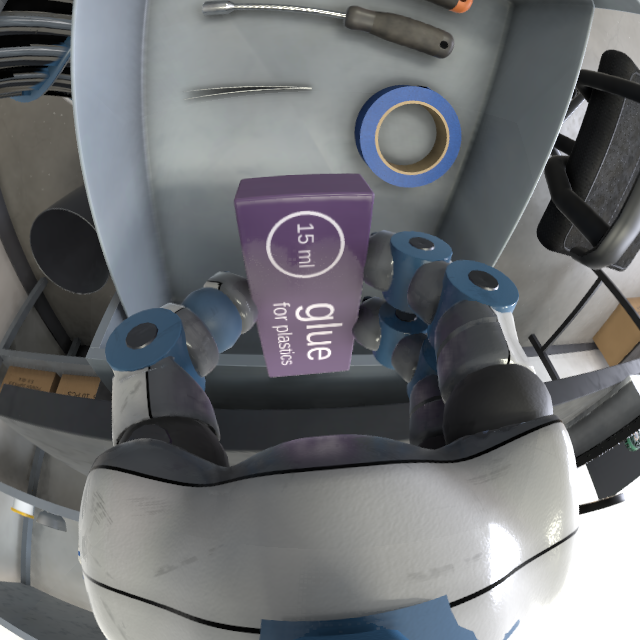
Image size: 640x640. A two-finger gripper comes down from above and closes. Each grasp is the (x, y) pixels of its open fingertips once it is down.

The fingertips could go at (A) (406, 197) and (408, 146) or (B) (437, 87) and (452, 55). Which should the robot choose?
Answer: A

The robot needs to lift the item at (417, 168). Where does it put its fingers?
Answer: [[417, 116], [436, 84]]

